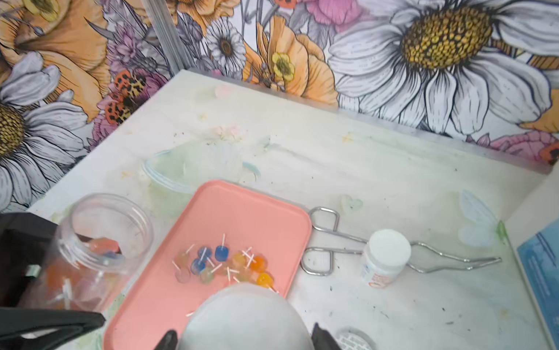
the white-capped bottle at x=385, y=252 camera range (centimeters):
28.0
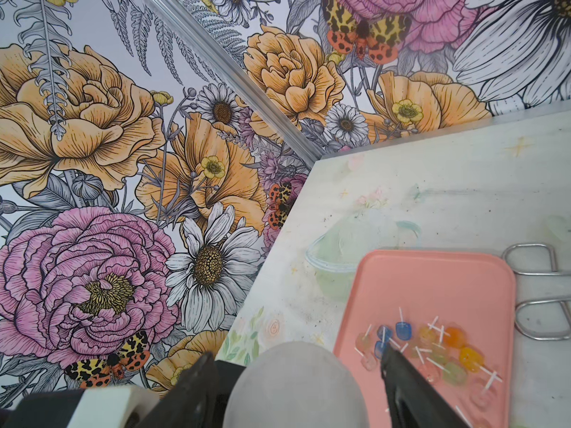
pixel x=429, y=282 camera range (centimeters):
33.5
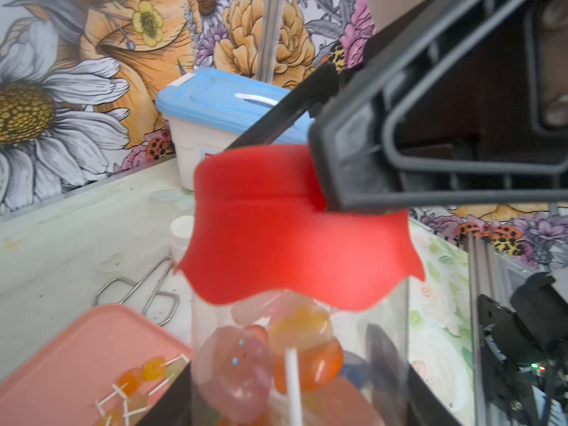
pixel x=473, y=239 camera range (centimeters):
60.9
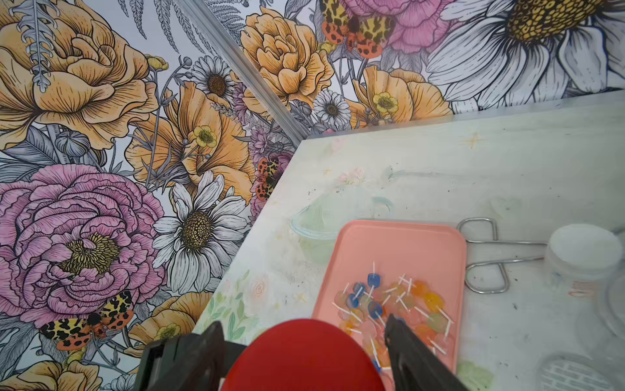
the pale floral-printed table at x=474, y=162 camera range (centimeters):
38.2
